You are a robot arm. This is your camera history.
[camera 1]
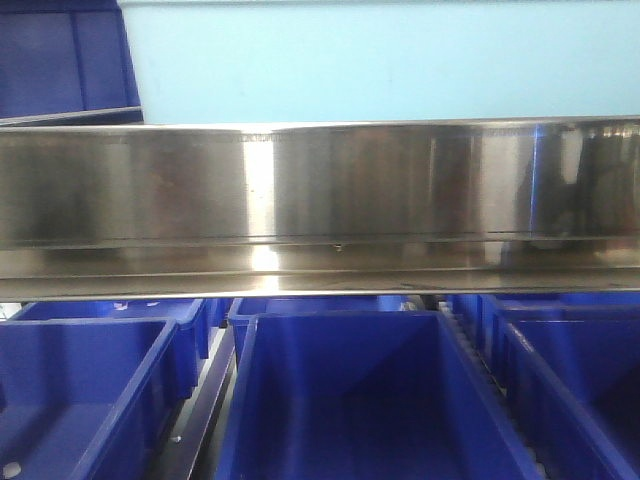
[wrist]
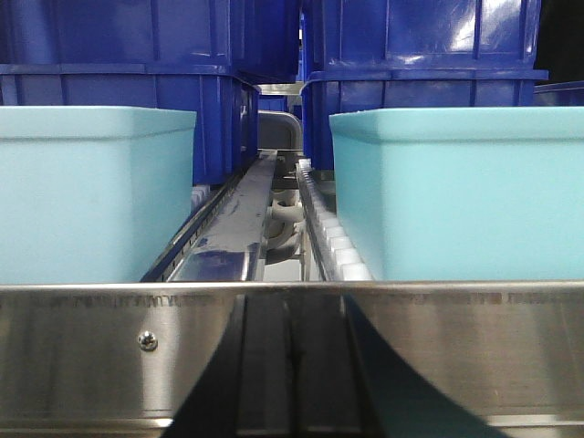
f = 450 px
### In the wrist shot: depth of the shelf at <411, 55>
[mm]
648 millimeters

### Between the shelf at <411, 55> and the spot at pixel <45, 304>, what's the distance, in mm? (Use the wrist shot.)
573 millimeters

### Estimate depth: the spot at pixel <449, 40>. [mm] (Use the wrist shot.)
652 millimeters

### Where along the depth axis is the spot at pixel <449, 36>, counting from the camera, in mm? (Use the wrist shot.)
652 millimeters

